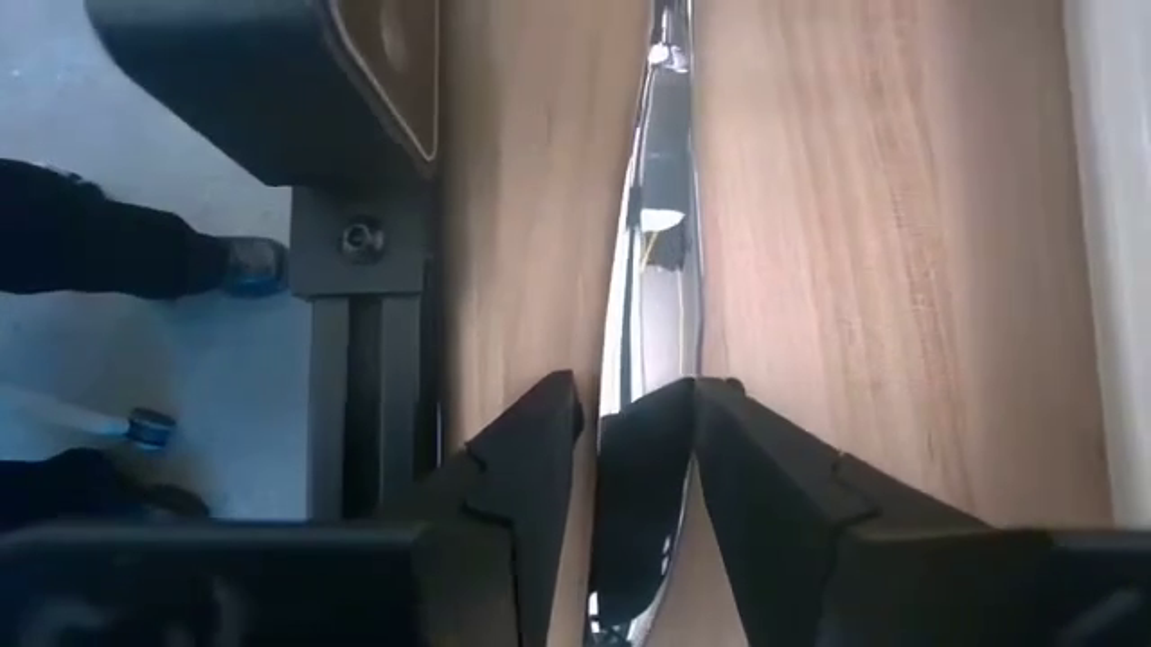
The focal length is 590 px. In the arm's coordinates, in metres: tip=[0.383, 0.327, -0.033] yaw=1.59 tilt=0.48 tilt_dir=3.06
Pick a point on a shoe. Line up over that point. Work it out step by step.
Shoe: at (258, 254)
Spot straight below the gripper: (632, 422)
Error right in the picture: about -0.069 m
Error up in the picture: about 0.030 m
Picture right, in the arm's axes = (cos(yaw), sin(yaw)) = (cos(1.59), sin(1.59)) = (-0.019, 1.000)
Picture up, in the arm's axes = (-sin(yaw), cos(yaw)) = (-1.000, -0.019)
Move = error right * picture right + error up * picture up = -0.069 * (-0.019, 1.000) + 0.030 * (-1.000, -0.019) = (-0.029, -0.070) m
Target = tip + move = (0.383, 0.327) + (-0.029, -0.070) = (0.354, 0.257) m
Distance to move = sqrt((-0.029)^2 + (-0.070)^2) = 0.076 m
Lined up already (within 0.02 m)? 0.076 >= 0.02, so no
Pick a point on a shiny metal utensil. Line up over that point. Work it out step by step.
Shiny metal utensil: at (653, 335)
Spot straight below the gripper: (632, 422)
Error right in the picture: about 0.002 m
Error up in the picture: about 0.016 m
Picture right, in the arm's axes = (cos(yaw), sin(yaw)) = (cos(1.59), sin(1.59)) = (-0.019, 1.000)
Picture up, in the arm's axes = (-sin(yaw), cos(yaw)) = (-1.000, -0.019)
Move = error right * picture right + error up * picture up = 0.002 * (-0.019, 1.000) + 0.016 * (-1.000, -0.019) = (-0.016, 0.002) m
Target = tip + move = (0.383, 0.327) + (-0.016, 0.002) = (0.367, 0.329) m
Distance to move = sqrt((-0.016)^2 + 0.002^2) = 0.016 m
Lined up already (within 0.02 m)? 0.016 < 0.02, so yes
